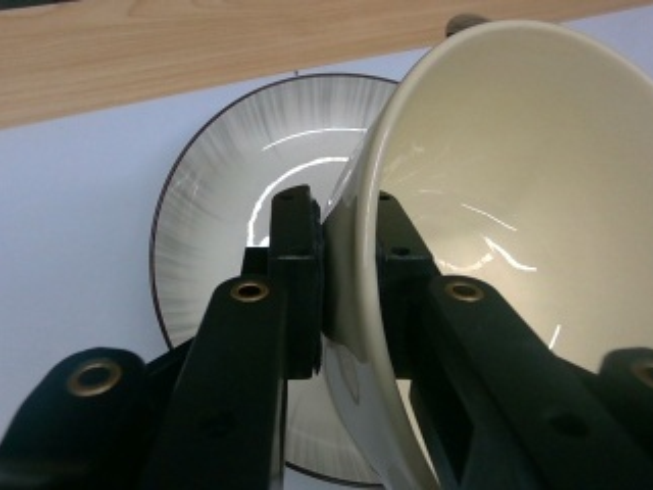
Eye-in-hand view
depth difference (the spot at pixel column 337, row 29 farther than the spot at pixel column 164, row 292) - 13.5 centimeters
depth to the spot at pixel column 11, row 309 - 17.8 centimeters
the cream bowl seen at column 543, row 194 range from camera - 13.7 centimeters
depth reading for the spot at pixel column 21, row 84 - 23.6 centimeters
